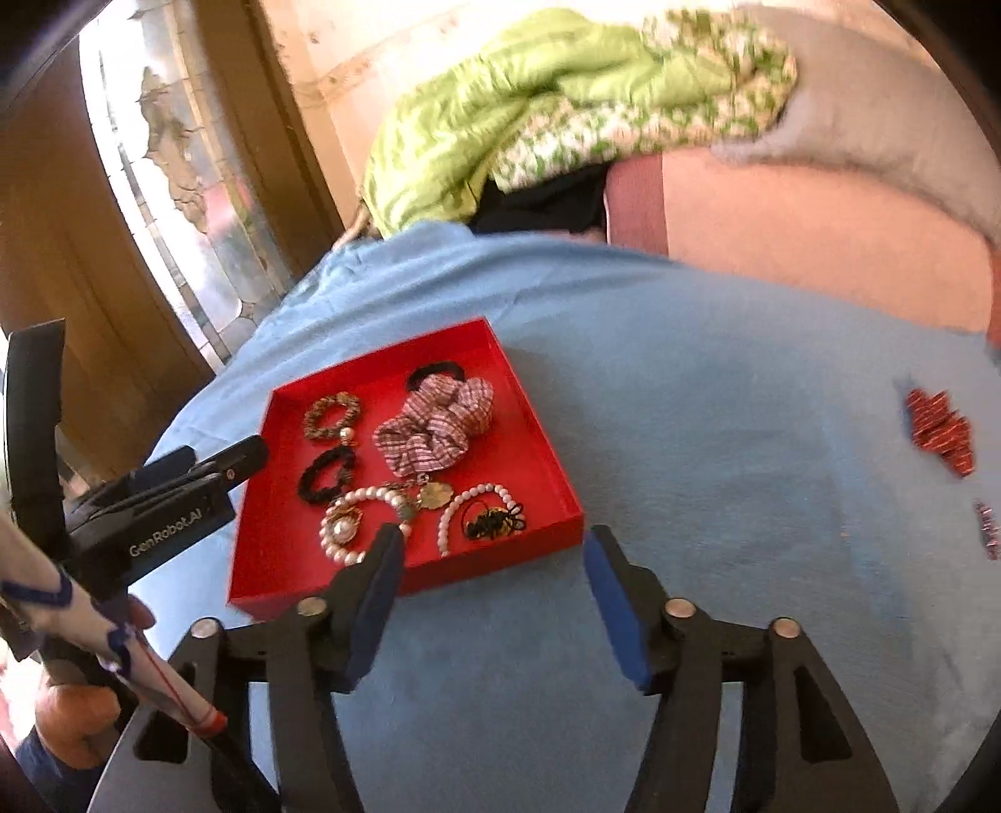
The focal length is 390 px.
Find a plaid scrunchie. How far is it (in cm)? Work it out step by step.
Position in the image: (429, 436)
Opposite edges: (392, 470), (481, 378)
Size in the image = √((481 - 392)² + (470 - 378)²) = 128 px
Actual size ≈ 9.7 cm
Depth = focal length × actual size / size in the image = 390 × 9.7 / 128 = 29.6 cm
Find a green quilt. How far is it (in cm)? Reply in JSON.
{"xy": [564, 111], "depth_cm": 46.6}
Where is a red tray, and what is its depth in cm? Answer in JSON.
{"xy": [279, 563], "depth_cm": 24.5}
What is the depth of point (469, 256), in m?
0.506
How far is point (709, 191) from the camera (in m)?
0.397
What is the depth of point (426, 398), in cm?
29.1
